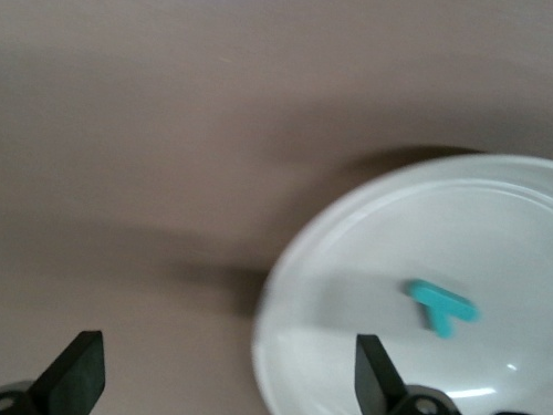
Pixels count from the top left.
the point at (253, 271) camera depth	227 millimeters
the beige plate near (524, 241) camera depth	205 millimeters
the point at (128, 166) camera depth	210 millimeters
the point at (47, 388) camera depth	114 millimeters
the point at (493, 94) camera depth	188 millimeters
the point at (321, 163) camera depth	203 millimeters
